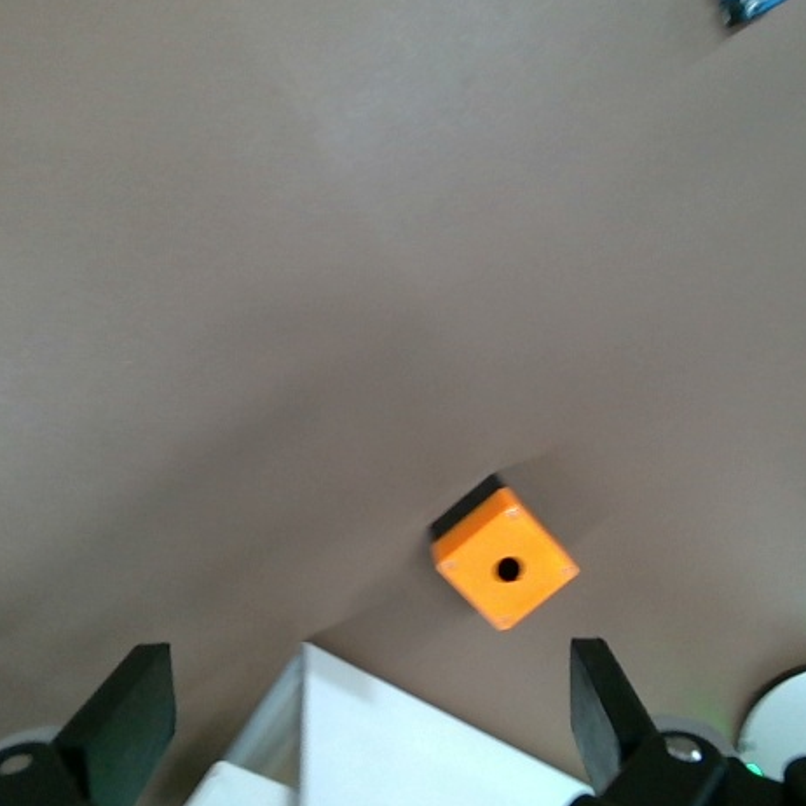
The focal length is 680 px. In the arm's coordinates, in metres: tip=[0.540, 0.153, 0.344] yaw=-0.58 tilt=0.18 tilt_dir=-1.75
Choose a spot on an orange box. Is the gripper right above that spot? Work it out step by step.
Orange box: pixel (505, 567)
Where the gripper would land: (362, 359)
Offset right in the image: about 0.101 m
Offset up in the image: about -0.152 m
Image right, in the arm's axes = (cos(yaw), sin(yaw)) = (cos(-0.58), sin(-0.58)) = (0.836, -0.548)
Image up, in the arm's axes = (-sin(yaw), cos(yaw)) = (0.548, 0.836)
Move = offset right * image right + offset up * image up = 0.101 * (0.836, -0.548) + (-0.152) * (0.548, 0.836) = (0.001, -0.182) m
Target = tip + move = (0.540, 0.153) + (0.001, -0.182) = (0.541, -0.029) m
Length of the move = sqrt(0.001^2 + (-0.182)^2) = 0.182 m
Lined up (within 0.02 m)? 0.182 >= 0.02, so no
